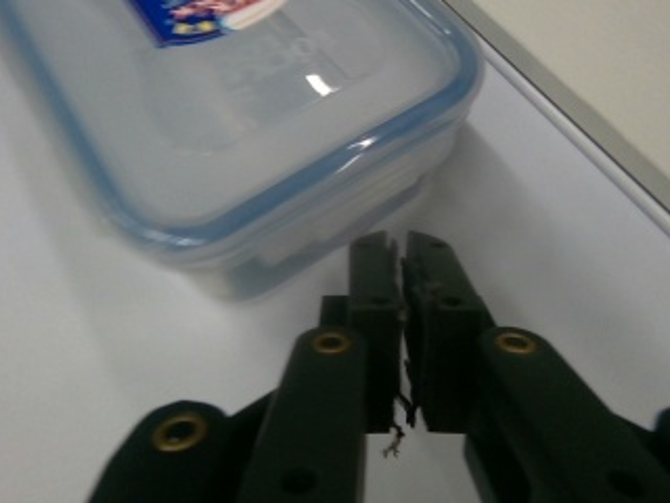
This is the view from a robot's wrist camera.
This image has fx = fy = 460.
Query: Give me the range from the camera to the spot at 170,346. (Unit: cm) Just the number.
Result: 12.5
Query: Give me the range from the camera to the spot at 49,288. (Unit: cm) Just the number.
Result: 13.3
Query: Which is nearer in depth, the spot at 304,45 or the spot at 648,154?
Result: spot at 304,45
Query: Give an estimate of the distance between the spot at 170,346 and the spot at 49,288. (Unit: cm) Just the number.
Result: 4.1
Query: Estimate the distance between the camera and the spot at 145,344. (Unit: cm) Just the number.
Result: 12.5
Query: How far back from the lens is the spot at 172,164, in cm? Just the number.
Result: 9.0
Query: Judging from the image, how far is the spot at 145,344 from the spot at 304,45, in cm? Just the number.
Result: 8.7
